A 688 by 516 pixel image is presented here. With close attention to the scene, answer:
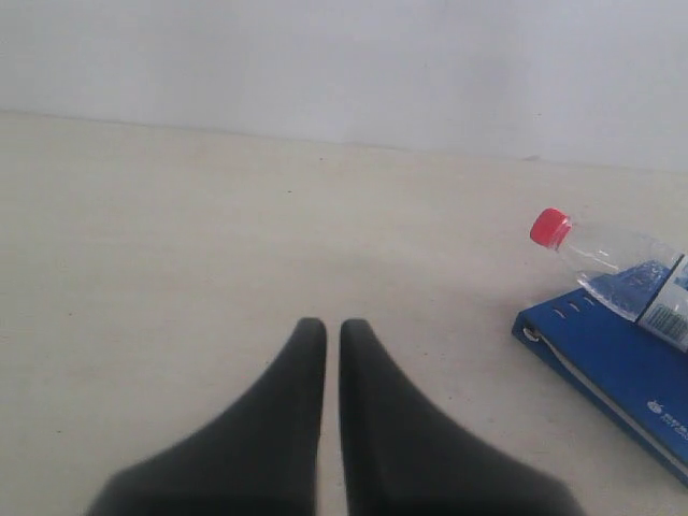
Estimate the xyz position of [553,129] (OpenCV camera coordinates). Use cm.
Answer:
(27.0, -13.4, 68.1)

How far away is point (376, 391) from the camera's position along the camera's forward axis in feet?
0.28

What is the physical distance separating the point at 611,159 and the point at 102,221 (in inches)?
24.77

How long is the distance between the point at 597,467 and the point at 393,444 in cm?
32.2

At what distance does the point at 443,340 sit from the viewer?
40.2 centimetres

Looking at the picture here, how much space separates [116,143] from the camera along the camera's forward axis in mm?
596

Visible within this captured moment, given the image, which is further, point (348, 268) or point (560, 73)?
point (560, 73)

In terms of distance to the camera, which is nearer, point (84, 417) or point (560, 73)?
point (84, 417)

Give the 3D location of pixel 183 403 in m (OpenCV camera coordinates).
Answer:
(-0.096, 0.103, 0.323)

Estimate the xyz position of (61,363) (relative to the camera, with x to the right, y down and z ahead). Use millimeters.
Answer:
(-176, 82, 336)

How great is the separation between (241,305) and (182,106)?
12.61 inches

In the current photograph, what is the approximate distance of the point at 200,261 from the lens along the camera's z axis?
1.442ft

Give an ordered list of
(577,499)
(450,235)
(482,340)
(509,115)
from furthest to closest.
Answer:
(509,115)
(450,235)
(482,340)
(577,499)

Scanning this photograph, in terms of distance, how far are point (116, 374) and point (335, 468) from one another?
14.8 centimetres

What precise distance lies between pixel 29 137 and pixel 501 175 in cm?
54.6

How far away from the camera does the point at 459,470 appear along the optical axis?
0.198 feet

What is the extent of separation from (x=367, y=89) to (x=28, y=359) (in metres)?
0.45

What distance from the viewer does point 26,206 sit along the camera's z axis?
0.47 meters

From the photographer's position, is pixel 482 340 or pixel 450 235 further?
pixel 450 235

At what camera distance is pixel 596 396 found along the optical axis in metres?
0.37

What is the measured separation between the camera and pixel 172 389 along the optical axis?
13.00 inches

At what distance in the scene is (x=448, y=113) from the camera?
0.66 meters

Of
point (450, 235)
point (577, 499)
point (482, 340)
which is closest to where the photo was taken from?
point (577, 499)
